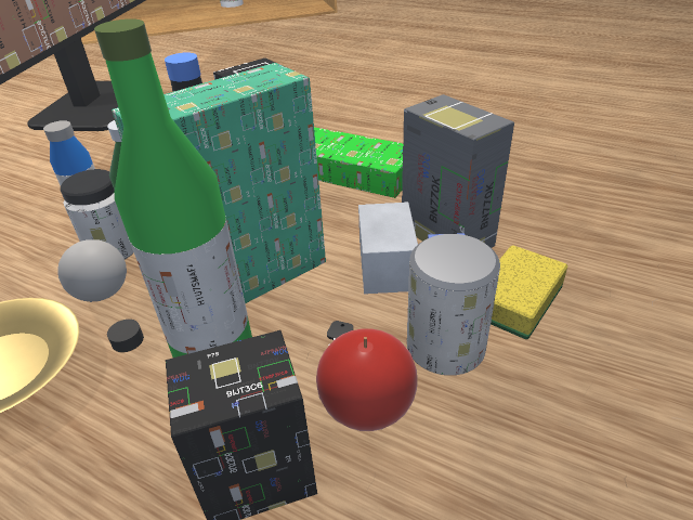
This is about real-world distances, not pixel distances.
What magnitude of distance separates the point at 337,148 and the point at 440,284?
39.0 centimetres

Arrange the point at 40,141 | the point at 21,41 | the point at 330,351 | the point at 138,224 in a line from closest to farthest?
the point at 138,224 → the point at 330,351 → the point at 21,41 → the point at 40,141

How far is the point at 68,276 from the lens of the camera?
0.545 meters

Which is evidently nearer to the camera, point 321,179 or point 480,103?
point 321,179

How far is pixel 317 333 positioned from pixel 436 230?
18.7 centimetres

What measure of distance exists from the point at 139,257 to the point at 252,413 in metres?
0.165

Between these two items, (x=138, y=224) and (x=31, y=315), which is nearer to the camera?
(x=138, y=224)

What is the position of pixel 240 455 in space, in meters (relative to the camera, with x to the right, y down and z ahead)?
(-0.068, 0.126, 0.346)

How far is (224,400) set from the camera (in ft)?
1.093

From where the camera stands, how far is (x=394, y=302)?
56.5cm

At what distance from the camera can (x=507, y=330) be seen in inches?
20.60

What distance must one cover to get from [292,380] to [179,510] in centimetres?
15.3

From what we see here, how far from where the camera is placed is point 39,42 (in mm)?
864

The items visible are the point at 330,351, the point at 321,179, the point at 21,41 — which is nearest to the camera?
the point at 330,351

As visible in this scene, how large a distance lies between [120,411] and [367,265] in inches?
10.49

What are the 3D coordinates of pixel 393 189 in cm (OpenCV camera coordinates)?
(6.3, -9.5, 71.6)

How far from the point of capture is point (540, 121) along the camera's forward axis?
889 mm

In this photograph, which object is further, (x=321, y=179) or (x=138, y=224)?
(x=321, y=179)

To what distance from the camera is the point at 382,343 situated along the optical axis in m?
0.420

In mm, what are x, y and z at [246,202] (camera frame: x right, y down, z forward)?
(-95, -55, 510)

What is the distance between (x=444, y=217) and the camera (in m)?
0.592

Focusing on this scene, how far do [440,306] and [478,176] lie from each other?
0.173m

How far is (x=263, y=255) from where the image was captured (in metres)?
0.556
